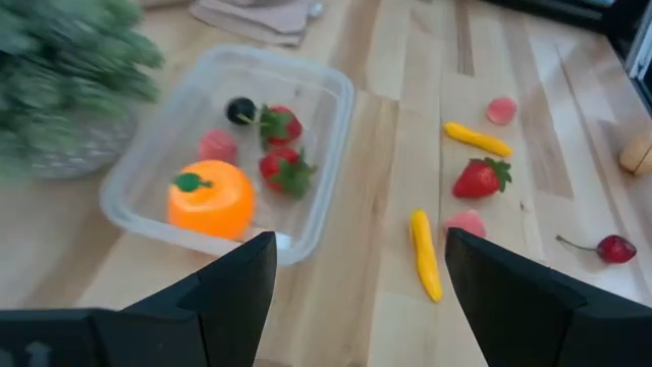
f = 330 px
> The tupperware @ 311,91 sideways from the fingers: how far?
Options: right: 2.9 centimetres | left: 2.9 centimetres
left: 2.9 centimetres
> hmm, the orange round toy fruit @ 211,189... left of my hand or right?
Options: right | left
left
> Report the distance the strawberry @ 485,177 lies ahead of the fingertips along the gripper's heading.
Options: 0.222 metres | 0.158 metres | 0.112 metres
0.158 metres
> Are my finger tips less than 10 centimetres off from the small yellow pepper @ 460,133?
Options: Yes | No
No
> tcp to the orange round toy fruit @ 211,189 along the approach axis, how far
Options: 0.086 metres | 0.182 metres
0.086 metres
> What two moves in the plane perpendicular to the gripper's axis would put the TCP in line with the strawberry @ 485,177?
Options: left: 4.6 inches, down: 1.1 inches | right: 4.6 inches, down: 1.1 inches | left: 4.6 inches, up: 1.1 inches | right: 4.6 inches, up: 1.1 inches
right: 4.6 inches, down: 1.1 inches
